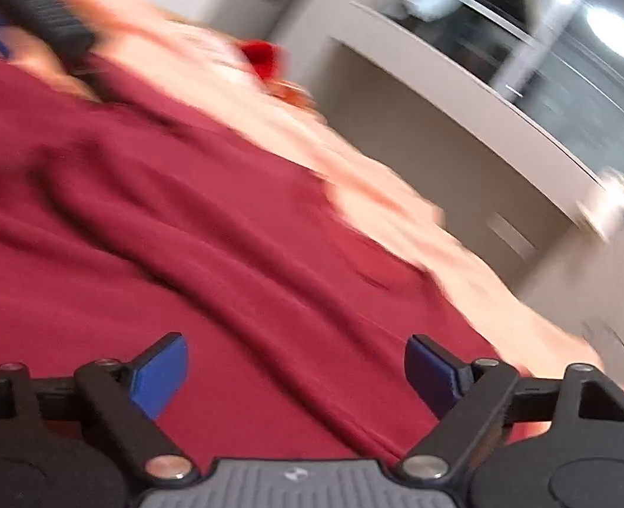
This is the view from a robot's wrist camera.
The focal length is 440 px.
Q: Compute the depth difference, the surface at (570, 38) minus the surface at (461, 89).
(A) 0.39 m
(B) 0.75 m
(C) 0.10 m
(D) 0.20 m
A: A
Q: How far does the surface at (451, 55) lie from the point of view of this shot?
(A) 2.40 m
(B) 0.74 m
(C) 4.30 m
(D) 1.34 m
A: A
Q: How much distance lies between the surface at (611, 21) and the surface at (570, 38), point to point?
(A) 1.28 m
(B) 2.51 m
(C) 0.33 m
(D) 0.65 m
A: C
